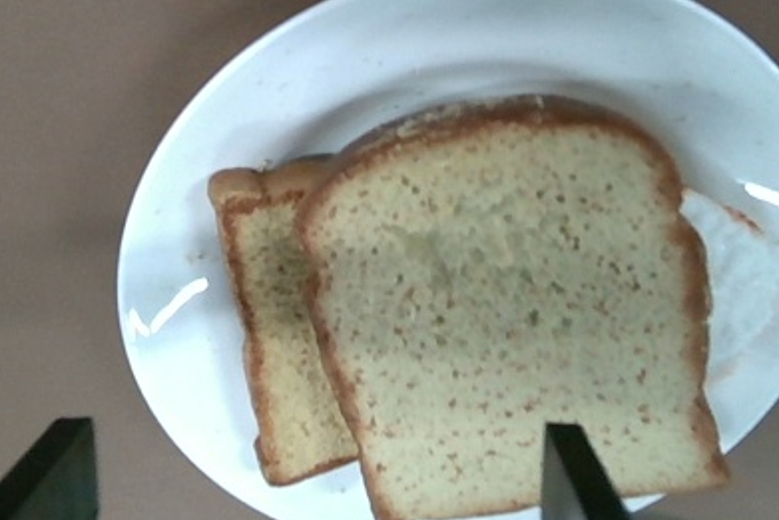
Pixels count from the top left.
If the robot turned its wrist camera as little as possible so that the bread at (513, 279) ended up dead centre, would it turn left or right?
[A] left
[B] right

[B] right

If the bread at (513, 279) were pushed to the left in the image, would it end up nearer the photo's centre?
[A] yes
[B] no

[A] yes

